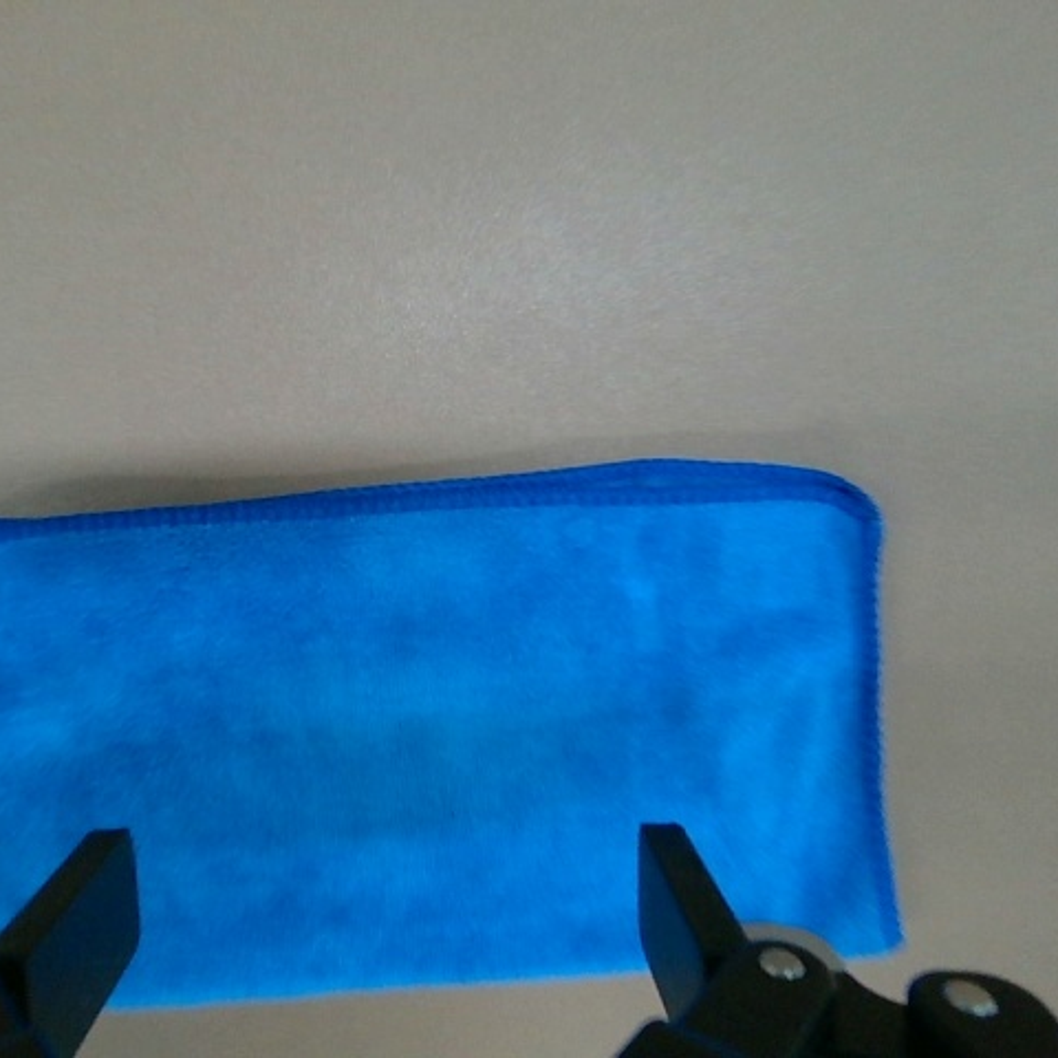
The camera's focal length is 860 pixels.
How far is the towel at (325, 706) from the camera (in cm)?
25.7
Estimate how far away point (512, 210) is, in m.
0.224
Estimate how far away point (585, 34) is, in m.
0.218
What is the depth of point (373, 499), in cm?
23.3
